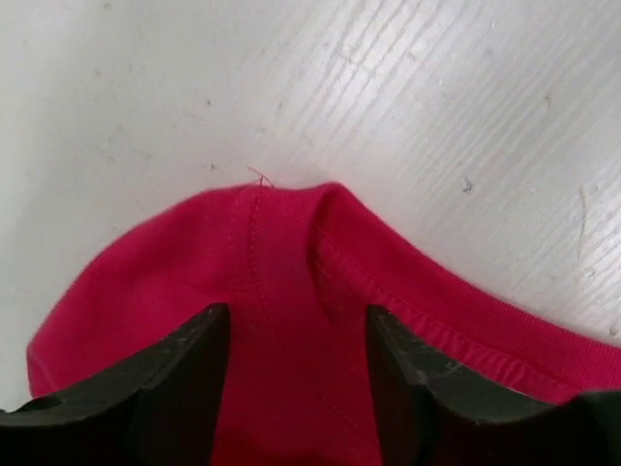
Q: Let me know the depth of the point at [376, 55]. Give it in inches. Round it. Tell me briefly.
A: In this image, the depth of the point at [376, 55] is roughly 6 inches.
Q: Let me know the depth of the point at [188, 339]. Give it in inches. Round it. Tell me briefly.
A: In this image, the depth of the point at [188, 339] is roughly 4 inches.
Q: Let me know the depth of the point at [483, 308]. Give it in inches. Round it. Tell me briefly.
A: In this image, the depth of the point at [483, 308] is roughly 6 inches.
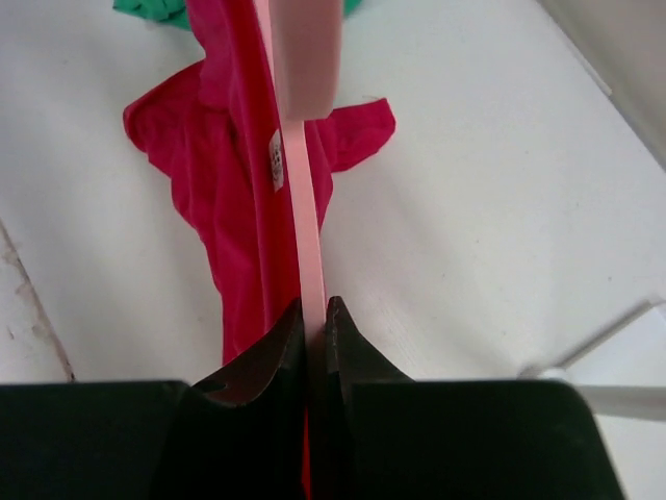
Q: Let me know the depth of the point at [603, 26]. Give it in inches. Round it. Tell me briefly.
A: In this image, the depth of the point at [603, 26] is roughly 21 inches.
Q: Let me know the depth of the point at [234, 216]. Give it in inches. Round it. Tell me briefly.
A: In this image, the depth of the point at [234, 216] is roughly 14 inches.
Q: Let me know the depth of the point at [11, 202]. Give it in inches. Round it. Tell me briefly.
A: In this image, the depth of the point at [11, 202] is roughly 15 inches.
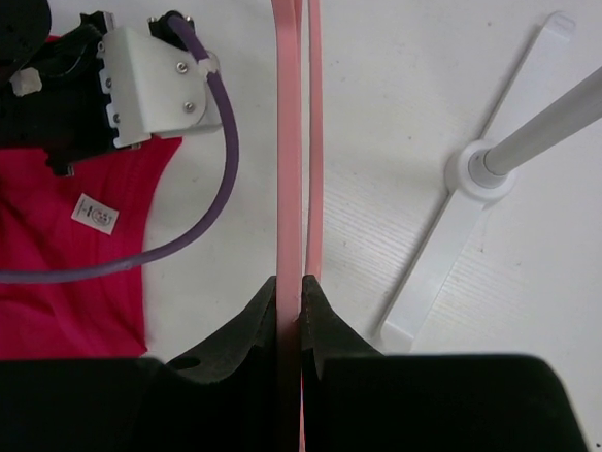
Q: Let me know the depth of the point at [257, 233]. Give it in inches. Round it. Tell me briefly.
A: In this image, the depth of the point at [257, 233] is roughly 14 inches.
Q: Let me know the depth of the point at [463, 21]. Give it in inches. Round it. Tell me briefly.
A: In this image, the depth of the point at [463, 21] is roughly 16 inches.
Q: Let me know the depth of the point at [377, 8]. Give it in inches. Round it. Tell me briefly.
A: In this image, the depth of the point at [377, 8] is roughly 16 inches.
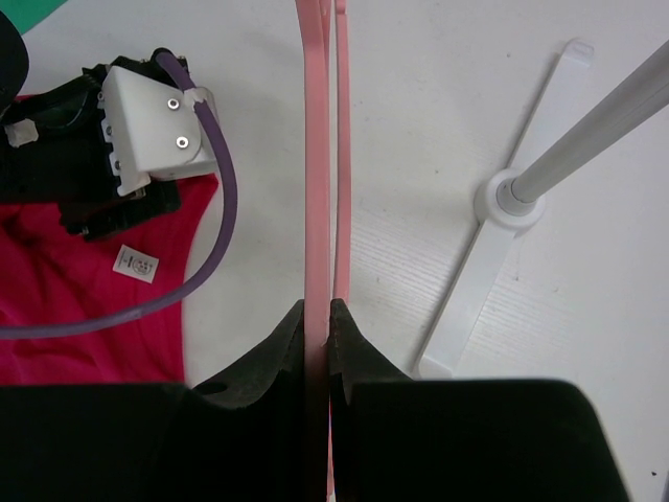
Q: Let me know the depth of the point at [234, 76]. Give it in inches. Round it. Tell me briefly.
A: In this image, the depth of the point at [234, 76] is roughly 16 inches.
Q: Let me know the depth of the point at [414, 320]. Give it in inches. Round it. Tell me briefly.
A: In this image, the depth of the point at [414, 320] is roughly 14 inches.
Q: Let me know the depth of the point at [278, 307]. Give it in inches. Round it. Tell me briefly.
A: In this image, the depth of the point at [278, 307] is roughly 14 inches.
